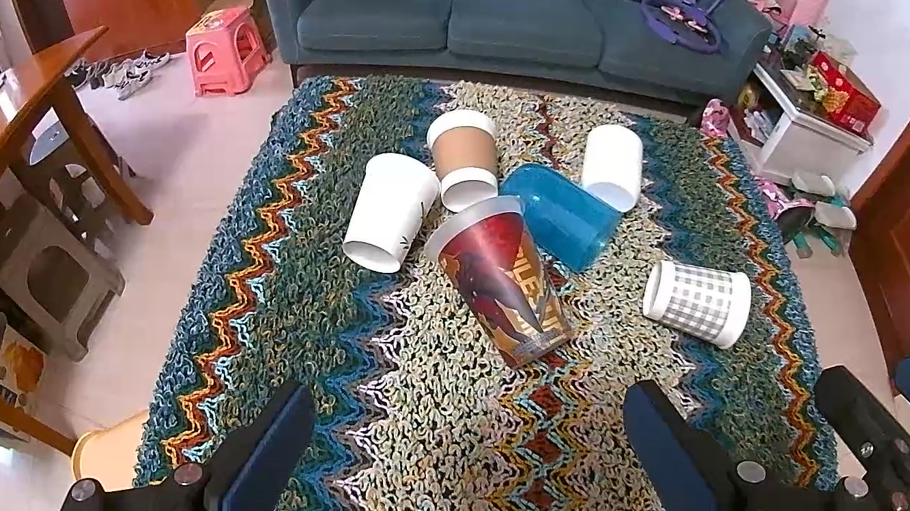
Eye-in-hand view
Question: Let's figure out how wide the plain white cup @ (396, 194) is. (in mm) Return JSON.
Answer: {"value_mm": 57}

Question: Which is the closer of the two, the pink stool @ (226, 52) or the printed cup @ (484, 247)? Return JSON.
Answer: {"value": "printed cup"}

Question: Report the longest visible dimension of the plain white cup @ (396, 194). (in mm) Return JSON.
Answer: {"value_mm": 100}

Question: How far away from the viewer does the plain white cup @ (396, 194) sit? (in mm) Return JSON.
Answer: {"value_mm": 338}

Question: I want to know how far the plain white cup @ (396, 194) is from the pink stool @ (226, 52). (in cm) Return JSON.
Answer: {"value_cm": 168.1}

